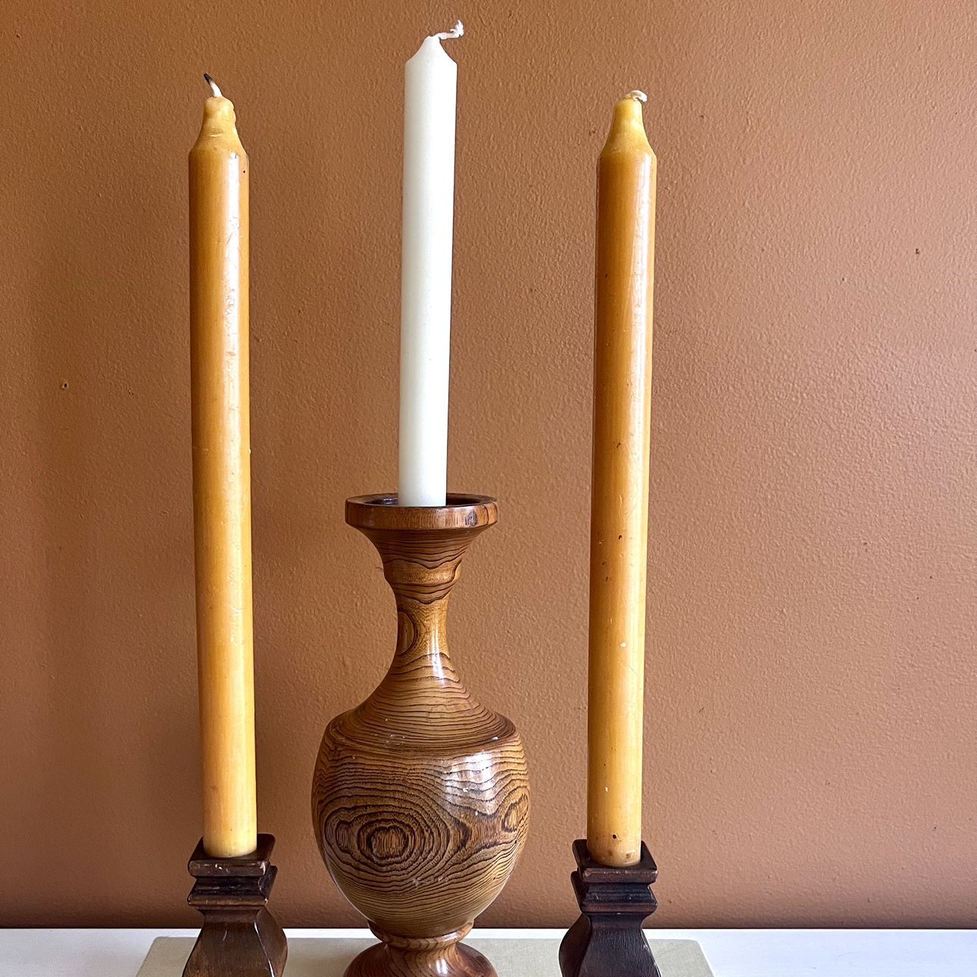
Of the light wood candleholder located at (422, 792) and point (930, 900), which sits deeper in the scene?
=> point (930, 900)
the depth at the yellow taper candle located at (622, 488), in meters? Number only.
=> 0.620
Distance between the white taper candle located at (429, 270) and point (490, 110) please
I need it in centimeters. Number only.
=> 17.2
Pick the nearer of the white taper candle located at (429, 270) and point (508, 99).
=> white taper candle located at (429, 270)
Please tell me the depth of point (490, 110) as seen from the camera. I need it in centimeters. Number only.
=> 78.7
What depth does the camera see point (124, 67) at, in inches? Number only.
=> 31.0
